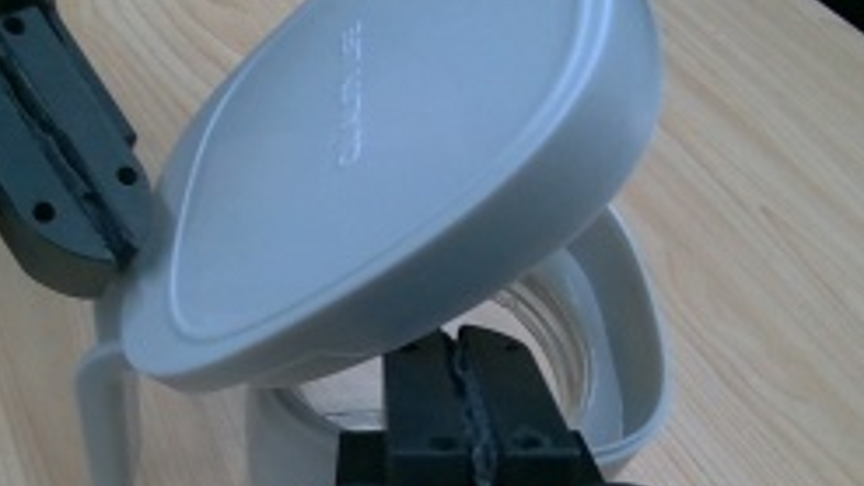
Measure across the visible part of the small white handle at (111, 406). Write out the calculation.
Real size ~ 1.1 cm
Endpoints: (79, 408), (135, 405)
Apparent size = sqrt((135 - 79)**2 + (408 - 405)**2) = 56 px
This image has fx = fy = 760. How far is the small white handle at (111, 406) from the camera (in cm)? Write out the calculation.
Distance = focal length * real size / apparent size = 760 * 1.1 / 56 = 14.9 cm
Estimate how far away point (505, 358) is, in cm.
10.7
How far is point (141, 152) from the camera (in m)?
0.301
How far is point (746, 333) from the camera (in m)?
0.288
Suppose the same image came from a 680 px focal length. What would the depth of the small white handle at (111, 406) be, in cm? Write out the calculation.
Distance = focal length * real size / apparent size = 680 * 1.1 / 56 = 13.4 cm
